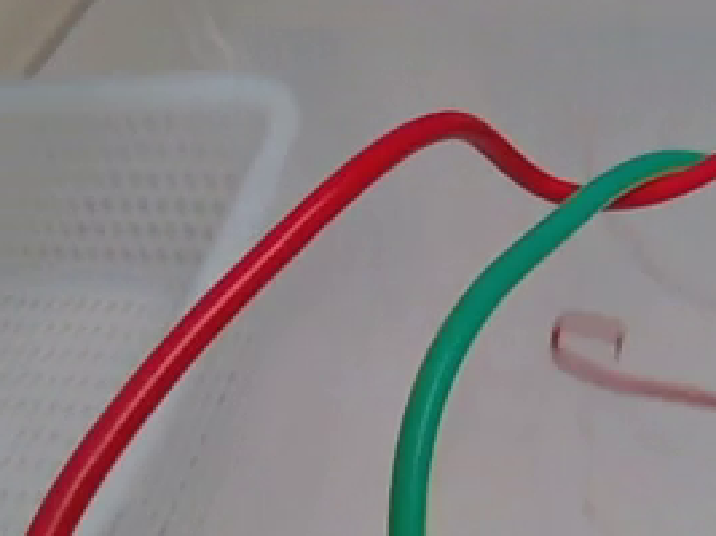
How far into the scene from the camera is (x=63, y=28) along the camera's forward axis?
790 millimetres

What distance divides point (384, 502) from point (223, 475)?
0.075 metres

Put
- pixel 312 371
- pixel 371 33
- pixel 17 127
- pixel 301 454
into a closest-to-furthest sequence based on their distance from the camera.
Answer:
pixel 301 454, pixel 312 371, pixel 17 127, pixel 371 33

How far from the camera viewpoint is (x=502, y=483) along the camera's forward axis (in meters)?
0.401

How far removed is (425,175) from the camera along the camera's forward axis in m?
0.537

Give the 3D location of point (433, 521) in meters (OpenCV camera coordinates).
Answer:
(0.029, 0.098, 0.400)

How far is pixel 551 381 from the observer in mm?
427

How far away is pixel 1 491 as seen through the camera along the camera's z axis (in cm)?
46.7

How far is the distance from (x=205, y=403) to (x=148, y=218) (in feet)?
0.427

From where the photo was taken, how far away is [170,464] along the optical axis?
1.233 ft

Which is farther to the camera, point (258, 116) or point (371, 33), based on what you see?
point (371, 33)

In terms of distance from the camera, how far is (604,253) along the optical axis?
466mm

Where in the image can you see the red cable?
(135, 424)

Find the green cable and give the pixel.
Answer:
[419, 448]

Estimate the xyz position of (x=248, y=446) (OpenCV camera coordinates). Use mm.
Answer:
(-47, 77, 453)

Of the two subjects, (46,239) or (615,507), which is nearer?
(615,507)

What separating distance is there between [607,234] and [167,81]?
20.5 cm

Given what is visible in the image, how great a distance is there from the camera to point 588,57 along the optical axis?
0.561 m

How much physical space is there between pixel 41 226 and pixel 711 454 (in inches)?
13.52
